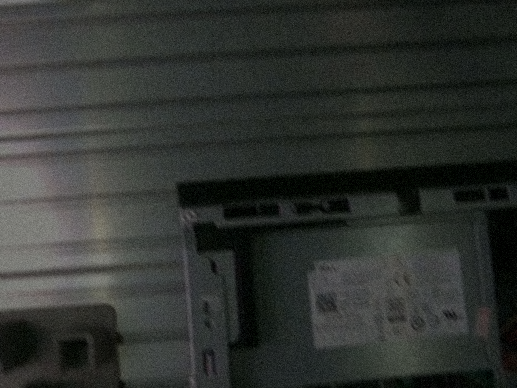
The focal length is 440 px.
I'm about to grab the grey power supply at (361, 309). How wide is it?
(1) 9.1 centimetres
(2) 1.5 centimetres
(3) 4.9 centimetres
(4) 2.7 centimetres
1
